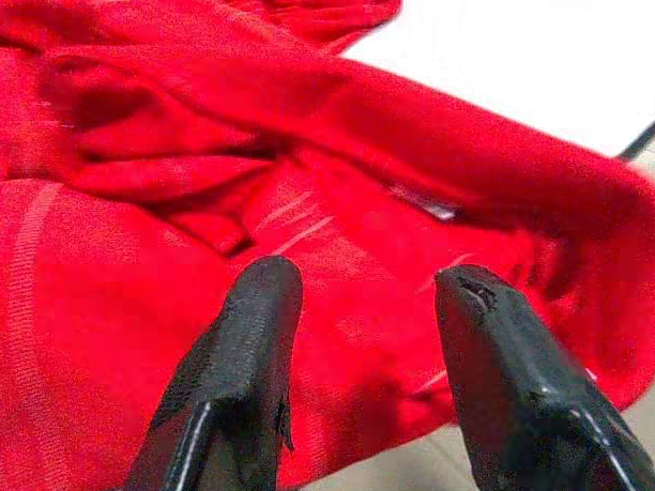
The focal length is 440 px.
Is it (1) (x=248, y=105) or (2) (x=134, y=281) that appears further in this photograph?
(1) (x=248, y=105)

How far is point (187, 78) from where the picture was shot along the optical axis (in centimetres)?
17.4

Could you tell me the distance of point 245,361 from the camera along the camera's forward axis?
0.206 ft

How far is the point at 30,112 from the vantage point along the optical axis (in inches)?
6.69

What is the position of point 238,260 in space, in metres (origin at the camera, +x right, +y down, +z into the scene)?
(-0.036, 0.006, 0.175)

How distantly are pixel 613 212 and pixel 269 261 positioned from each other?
0.13 metres

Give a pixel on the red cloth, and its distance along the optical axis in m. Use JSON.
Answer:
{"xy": [339, 172], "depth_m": 0.194}

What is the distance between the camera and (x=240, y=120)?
187mm

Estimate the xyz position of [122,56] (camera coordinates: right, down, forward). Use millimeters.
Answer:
(-75, -69, 159)

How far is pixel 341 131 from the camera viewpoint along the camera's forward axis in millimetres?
194

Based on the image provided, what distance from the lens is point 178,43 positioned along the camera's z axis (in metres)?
0.22

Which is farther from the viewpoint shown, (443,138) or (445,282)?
(443,138)

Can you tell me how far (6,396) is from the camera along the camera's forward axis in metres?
0.11

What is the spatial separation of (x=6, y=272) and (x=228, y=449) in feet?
0.33

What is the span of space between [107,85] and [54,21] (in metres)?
0.10

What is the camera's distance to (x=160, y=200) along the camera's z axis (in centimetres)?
16.6

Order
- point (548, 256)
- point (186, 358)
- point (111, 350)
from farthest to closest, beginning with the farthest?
point (548, 256) → point (111, 350) → point (186, 358)

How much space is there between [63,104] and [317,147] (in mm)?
100
